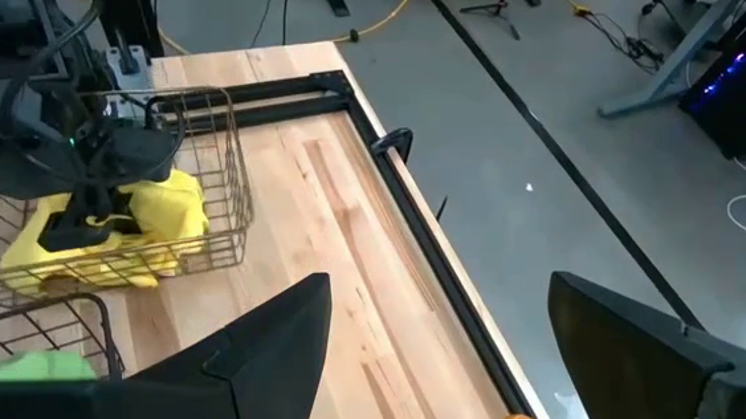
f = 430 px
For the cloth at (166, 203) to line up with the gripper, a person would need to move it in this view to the right.
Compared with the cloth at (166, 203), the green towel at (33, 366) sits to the left in the photo.
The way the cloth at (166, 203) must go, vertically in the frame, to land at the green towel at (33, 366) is down.
